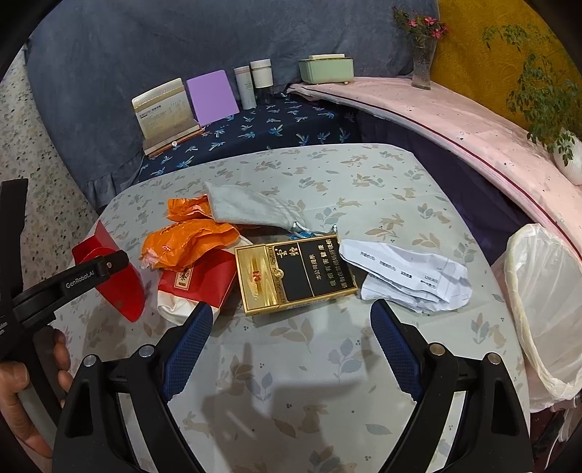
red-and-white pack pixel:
(196, 287)
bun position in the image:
Bun not visible
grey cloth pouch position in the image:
(251, 207)
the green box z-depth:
63 centimeters
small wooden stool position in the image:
No small wooden stool in this image
